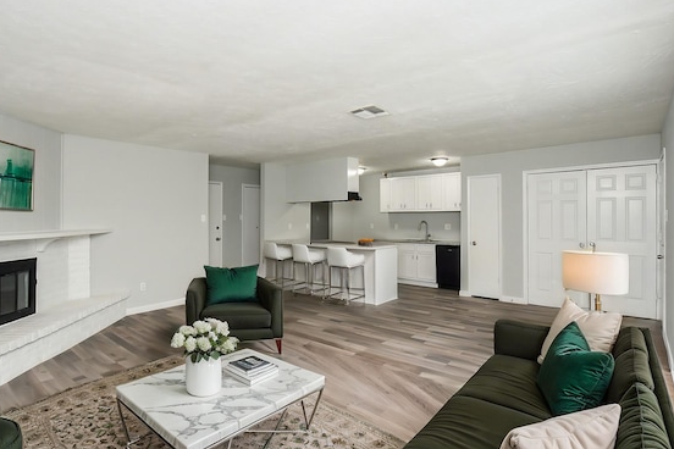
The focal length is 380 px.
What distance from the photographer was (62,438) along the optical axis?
2.29m

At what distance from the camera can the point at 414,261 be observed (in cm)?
763

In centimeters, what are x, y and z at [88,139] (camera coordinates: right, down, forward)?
(-315, -108, 479)

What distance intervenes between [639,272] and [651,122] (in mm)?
1944

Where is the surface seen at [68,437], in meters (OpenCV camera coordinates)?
(-1.60, 1.27, 2.30)

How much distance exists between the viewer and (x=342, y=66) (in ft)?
8.56

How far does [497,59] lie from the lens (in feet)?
8.25

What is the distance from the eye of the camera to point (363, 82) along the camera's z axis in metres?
2.91

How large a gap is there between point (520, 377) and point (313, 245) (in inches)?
181

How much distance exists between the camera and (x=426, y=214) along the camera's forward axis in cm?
813

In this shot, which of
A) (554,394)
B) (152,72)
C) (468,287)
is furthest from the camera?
(468,287)

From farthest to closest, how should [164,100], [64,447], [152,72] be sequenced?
[164,100], [152,72], [64,447]

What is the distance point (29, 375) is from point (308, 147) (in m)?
3.94

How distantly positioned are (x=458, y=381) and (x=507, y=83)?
239 cm

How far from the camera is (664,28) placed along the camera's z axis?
2132mm

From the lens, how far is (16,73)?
2.70 metres

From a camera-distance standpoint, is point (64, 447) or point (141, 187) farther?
point (141, 187)

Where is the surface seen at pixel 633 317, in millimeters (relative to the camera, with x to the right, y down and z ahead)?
(3842, 1209, 5010)

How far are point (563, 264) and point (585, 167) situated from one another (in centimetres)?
323

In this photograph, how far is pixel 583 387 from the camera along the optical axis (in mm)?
1667

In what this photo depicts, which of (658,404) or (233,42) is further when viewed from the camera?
(233,42)

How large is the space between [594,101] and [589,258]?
1700 millimetres

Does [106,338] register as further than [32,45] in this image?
Yes
